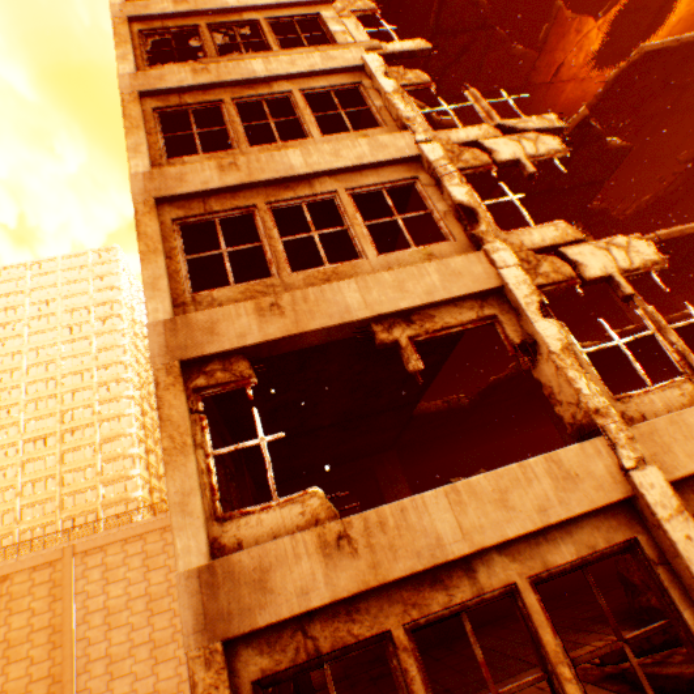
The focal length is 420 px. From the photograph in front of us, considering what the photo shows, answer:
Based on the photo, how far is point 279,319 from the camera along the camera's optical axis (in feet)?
18.2

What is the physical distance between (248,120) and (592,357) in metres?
11.2

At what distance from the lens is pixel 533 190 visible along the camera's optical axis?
14900mm

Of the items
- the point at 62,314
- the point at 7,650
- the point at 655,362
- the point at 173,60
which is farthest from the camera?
the point at 62,314

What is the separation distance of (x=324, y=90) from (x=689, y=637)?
9.93 m

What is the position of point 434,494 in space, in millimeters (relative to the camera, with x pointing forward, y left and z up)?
(4639, -940, -1613)

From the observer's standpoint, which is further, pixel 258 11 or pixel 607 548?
pixel 258 11

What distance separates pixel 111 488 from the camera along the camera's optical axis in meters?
54.0

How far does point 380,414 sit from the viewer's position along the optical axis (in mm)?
10857

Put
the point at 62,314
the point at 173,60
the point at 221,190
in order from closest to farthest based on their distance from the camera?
1. the point at 221,190
2. the point at 173,60
3. the point at 62,314

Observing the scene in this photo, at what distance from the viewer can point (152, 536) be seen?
4353 centimetres

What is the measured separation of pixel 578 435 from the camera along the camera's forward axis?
5.57 metres

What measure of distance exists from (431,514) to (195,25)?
36.8ft

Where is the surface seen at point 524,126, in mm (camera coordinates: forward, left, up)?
(8358, -3430, 4297)

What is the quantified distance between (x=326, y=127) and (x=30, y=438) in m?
65.9

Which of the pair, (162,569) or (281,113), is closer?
(281,113)

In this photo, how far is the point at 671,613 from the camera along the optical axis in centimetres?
449

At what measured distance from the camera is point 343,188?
279 inches

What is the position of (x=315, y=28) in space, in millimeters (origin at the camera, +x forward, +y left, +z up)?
(13611, 1063, 10437)

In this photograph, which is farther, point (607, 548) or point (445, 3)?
point (445, 3)

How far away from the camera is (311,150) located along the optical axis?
7.31 meters

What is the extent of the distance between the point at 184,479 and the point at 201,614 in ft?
4.24

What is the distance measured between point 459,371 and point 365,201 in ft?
42.0
